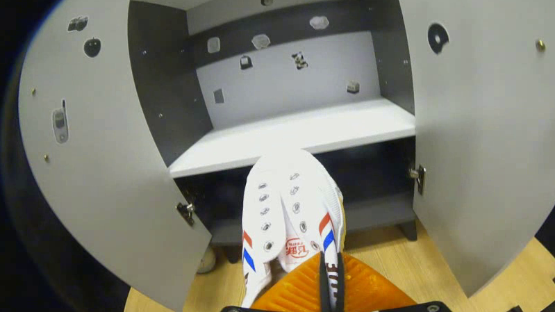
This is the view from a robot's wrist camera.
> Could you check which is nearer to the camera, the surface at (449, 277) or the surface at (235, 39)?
the surface at (449, 277)
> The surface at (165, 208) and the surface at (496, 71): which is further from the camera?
the surface at (165, 208)
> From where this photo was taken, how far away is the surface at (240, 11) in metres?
0.473 m
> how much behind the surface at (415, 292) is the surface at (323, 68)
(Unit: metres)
0.210 m
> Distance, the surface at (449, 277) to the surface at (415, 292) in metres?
0.095 m
